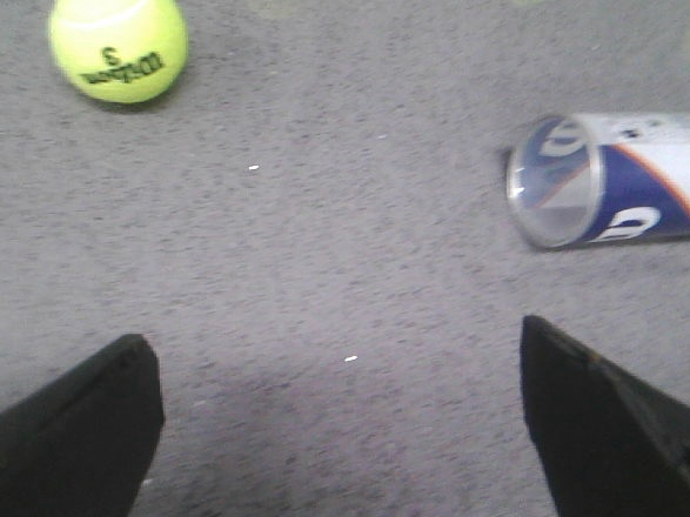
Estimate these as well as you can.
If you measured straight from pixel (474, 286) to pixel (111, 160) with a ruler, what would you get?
Best guess: 212mm.
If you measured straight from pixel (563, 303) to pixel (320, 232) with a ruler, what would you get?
Best guess: 148mm.
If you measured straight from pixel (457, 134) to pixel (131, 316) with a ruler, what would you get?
Best guess: 232mm.
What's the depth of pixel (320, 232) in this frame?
Its depth is about 320mm.
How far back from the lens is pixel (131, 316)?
The camera is 275mm from pixel (131, 316).
